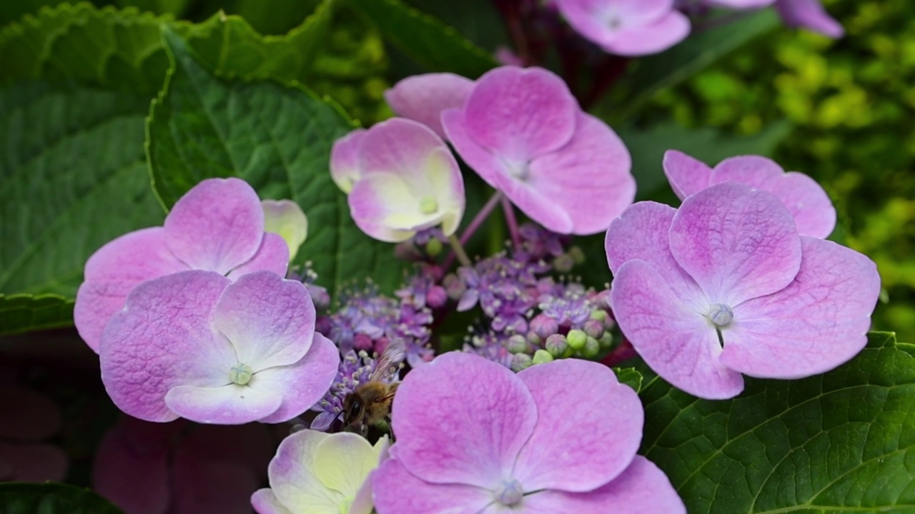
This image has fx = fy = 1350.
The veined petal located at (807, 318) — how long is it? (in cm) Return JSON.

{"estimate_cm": 2.6}

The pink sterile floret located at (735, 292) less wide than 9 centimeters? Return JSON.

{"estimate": true}

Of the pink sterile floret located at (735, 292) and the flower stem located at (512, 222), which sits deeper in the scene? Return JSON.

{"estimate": "flower stem"}

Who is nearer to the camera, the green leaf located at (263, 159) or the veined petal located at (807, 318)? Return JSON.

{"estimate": "veined petal"}

